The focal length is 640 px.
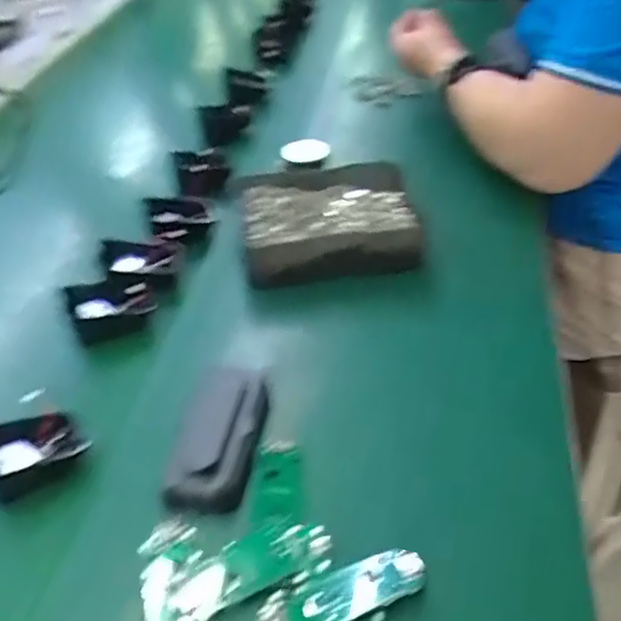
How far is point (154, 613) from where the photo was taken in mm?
346

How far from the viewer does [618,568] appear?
105.5cm

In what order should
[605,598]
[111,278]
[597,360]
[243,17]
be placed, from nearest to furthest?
[111,278]
[597,360]
[605,598]
[243,17]

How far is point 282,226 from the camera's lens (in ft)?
1.913

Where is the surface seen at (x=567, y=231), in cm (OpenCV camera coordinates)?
(26.6, -8.1, 66.1)

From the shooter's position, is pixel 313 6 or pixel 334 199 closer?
pixel 334 199

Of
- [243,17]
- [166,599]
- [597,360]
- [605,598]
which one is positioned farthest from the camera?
[243,17]

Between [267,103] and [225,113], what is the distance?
0.103 metres

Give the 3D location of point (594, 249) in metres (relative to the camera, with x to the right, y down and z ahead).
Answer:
(0.305, -0.066, 0.688)

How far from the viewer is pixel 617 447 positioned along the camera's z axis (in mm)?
851

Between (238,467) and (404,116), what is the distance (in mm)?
552

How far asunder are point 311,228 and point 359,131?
0.302m

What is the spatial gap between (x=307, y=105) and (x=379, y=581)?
639 mm

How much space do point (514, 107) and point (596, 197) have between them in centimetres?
12.9

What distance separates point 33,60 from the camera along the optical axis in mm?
1153

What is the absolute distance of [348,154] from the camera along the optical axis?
851 mm

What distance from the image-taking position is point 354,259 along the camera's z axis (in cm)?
54.1

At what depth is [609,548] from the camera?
98.2 centimetres

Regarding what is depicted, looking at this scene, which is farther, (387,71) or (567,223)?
(387,71)

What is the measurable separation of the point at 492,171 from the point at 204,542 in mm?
472

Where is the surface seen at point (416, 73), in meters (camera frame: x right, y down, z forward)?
(0.130, -0.290, 0.781)

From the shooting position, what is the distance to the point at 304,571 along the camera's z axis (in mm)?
355

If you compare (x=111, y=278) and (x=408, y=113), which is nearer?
(x=111, y=278)
